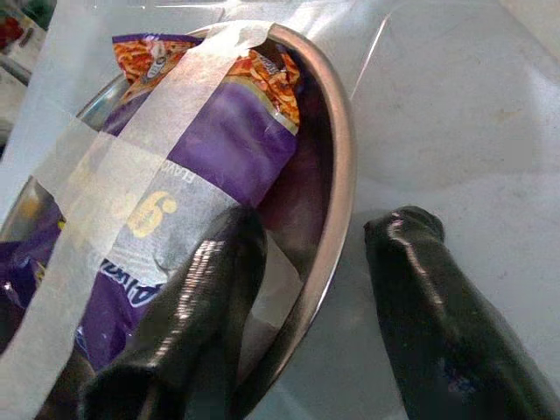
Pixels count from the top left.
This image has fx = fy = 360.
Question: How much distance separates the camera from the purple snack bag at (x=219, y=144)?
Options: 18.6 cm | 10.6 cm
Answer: 10.6 cm

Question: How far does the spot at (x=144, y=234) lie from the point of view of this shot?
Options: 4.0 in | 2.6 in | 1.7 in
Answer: 4.0 in

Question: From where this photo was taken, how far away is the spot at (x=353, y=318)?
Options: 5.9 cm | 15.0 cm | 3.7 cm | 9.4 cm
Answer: 9.4 cm

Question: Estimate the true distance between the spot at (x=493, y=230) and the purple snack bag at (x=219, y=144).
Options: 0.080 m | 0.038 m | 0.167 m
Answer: 0.080 m

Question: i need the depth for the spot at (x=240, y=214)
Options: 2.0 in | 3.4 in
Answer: 3.4 in

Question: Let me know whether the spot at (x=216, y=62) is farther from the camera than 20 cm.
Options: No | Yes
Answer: No

